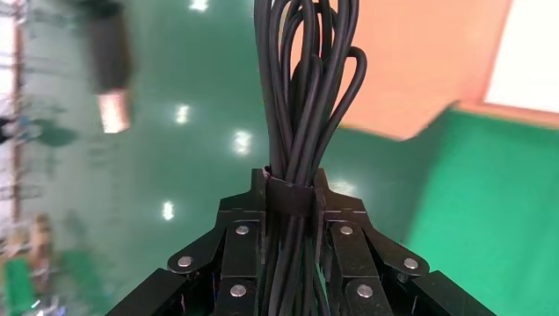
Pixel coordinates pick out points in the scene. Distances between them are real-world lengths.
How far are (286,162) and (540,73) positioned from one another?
280 mm

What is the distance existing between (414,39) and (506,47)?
0.088 meters

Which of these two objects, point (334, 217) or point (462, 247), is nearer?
point (334, 217)

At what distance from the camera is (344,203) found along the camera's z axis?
0.141 metres

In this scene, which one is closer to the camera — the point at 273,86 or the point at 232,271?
the point at 232,271

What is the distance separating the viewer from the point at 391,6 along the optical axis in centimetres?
41.7

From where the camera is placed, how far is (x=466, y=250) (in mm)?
369

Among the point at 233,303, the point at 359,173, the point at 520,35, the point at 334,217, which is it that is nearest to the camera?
the point at 233,303

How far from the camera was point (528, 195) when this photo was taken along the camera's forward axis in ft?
1.083

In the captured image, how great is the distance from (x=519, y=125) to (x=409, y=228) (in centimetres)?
14.6

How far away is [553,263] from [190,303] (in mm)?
334

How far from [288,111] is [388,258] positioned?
2.61 inches

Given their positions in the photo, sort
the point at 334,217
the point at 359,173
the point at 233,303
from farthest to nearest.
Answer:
1. the point at 359,173
2. the point at 334,217
3. the point at 233,303

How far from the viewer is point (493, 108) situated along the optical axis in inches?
13.73

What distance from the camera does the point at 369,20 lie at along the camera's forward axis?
43.8cm

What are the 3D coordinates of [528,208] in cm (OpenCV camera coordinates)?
(21.3, 4.4, 33.0)

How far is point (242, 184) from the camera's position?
0.628 metres

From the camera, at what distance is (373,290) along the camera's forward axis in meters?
0.095

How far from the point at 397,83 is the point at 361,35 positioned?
75 millimetres

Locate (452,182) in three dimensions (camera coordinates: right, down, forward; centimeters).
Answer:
(16.8, 2.4, 37.7)

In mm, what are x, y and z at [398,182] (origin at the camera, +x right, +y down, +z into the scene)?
(129, 27, 420)

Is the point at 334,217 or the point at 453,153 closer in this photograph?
the point at 334,217

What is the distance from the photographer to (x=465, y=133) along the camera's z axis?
0.367 meters
